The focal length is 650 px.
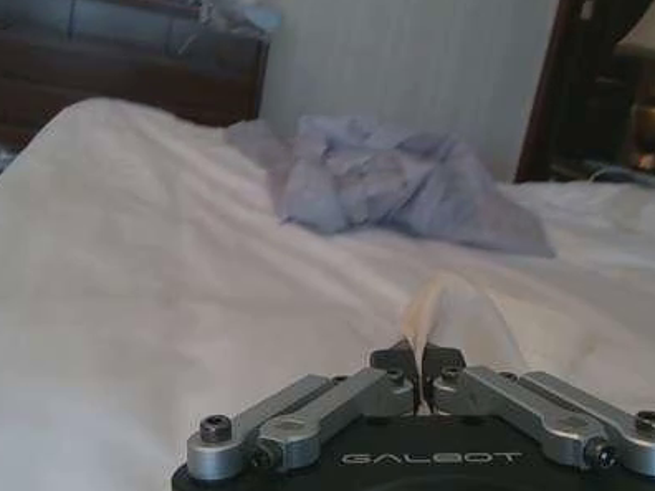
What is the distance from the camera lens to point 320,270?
62.0 cm

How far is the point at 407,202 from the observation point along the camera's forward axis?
830 mm

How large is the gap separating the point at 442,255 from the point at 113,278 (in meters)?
0.39

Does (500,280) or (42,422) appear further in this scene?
(500,280)

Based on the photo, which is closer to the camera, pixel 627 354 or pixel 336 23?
pixel 627 354

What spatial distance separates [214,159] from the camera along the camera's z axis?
1.03 metres

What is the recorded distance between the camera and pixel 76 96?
259.8 cm

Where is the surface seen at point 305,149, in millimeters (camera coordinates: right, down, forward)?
(-30, -134, 910)

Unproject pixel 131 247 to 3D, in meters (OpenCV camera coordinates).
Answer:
(-0.170, 0.001, 0.583)

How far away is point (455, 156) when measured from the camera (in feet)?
3.28

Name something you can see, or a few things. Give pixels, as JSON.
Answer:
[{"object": "cream fabric", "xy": [457, 309]}]

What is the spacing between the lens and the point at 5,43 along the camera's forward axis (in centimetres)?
247.9

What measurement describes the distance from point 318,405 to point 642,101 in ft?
8.33

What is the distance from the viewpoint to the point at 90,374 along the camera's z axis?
372 millimetres

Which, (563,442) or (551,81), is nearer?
(563,442)

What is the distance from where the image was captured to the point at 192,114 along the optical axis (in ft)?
8.91

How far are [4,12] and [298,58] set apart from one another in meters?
1.30

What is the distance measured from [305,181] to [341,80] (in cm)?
262.9
